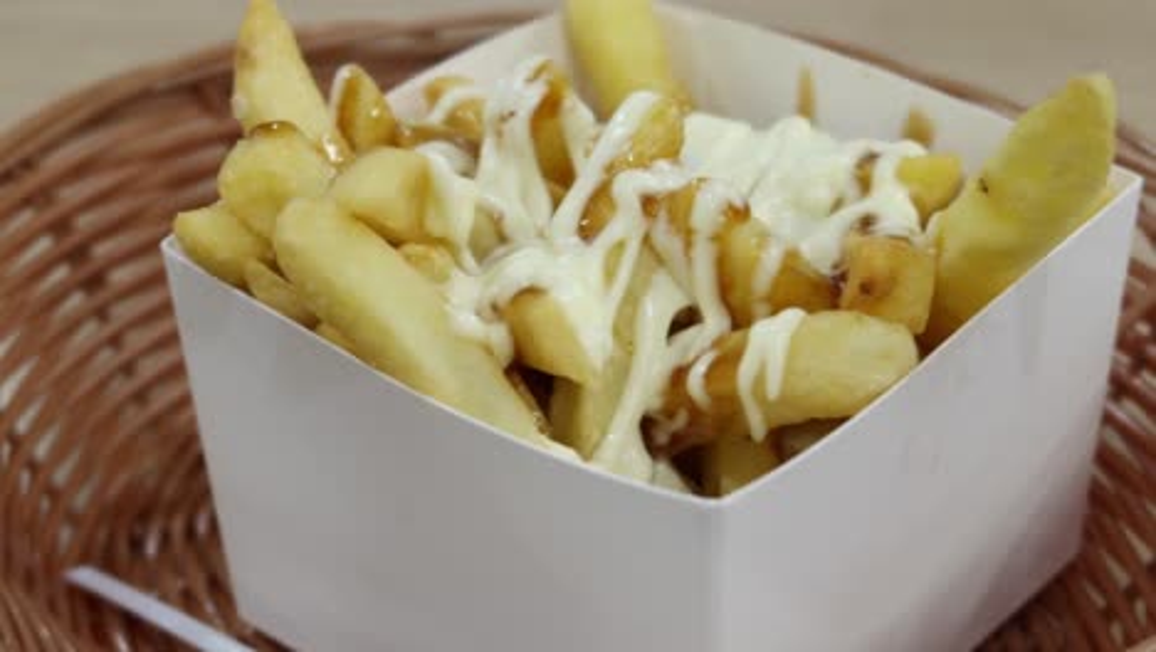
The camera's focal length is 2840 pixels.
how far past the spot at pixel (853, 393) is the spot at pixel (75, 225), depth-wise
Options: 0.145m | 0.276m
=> 0.145m
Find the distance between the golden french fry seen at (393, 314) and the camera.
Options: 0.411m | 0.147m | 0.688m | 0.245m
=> 0.411m
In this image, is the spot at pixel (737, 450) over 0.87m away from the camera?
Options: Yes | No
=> No
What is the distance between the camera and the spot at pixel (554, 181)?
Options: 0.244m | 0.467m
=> 0.467m
